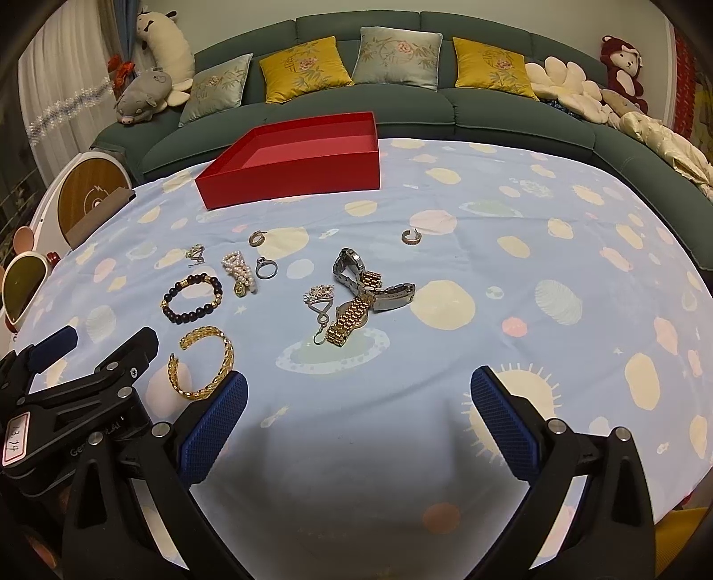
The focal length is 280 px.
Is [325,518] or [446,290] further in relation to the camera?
[446,290]

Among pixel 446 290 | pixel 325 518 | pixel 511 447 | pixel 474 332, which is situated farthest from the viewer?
pixel 446 290

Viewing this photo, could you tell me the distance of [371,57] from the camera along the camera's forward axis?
3.142 ft

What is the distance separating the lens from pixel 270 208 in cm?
30.3

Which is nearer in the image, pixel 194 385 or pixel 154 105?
pixel 194 385

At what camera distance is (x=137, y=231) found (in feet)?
1.058

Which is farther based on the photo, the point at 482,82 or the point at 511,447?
the point at 482,82

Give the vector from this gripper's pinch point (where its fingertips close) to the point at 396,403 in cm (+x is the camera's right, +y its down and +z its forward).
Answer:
(2.2, 2.8, 1.7)

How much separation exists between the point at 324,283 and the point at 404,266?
66 mm

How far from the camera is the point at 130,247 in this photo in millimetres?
299

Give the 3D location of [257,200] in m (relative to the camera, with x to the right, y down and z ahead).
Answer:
(-0.125, -0.112, 0.320)

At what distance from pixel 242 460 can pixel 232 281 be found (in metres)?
0.152

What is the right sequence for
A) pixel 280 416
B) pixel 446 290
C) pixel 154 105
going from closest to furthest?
pixel 280 416, pixel 446 290, pixel 154 105

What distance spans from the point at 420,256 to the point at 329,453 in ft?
0.544

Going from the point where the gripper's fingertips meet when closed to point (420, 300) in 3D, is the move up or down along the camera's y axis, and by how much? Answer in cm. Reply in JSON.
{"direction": "up", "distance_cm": 2.8}

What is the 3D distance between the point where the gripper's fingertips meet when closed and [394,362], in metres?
0.042

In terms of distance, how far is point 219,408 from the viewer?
82 millimetres

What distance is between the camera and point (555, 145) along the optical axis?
755 millimetres

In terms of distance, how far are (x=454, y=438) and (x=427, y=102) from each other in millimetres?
1026

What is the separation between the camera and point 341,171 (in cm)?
29.1

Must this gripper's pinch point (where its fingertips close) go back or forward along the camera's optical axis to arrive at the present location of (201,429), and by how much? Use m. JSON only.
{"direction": "back", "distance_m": 0.062}

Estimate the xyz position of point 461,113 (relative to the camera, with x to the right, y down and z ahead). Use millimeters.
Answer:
(374, -626, 778)

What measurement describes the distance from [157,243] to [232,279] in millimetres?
178

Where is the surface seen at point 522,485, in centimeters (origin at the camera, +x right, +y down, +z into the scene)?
(9.0, 10.6, 10.0)

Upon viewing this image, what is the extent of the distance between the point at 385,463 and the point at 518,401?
8.1 centimetres

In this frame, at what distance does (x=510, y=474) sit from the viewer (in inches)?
4.17

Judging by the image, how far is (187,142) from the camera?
0.885m
